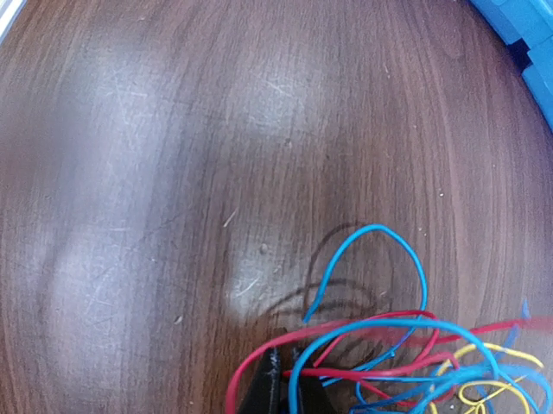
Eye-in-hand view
- point (x=172, y=43) z distance from camera (mm): 111
- distance between point (x=172, y=43) and point (x=180, y=17) (mm): 17
- point (x=302, y=192) vs point (x=477, y=146) closest: point (x=302, y=192)
- point (x=507, y=215) camera depth (mm): 138
- point (x=145, y=68)–point (x=477, y=146) distance (mm): 175
- point (x=180, y=17) depth estimate (mm): 114
- point (x=145, y=68) z-depth (mm): 107
- camera-to-point (x=296, y=354) distance (mm): 102
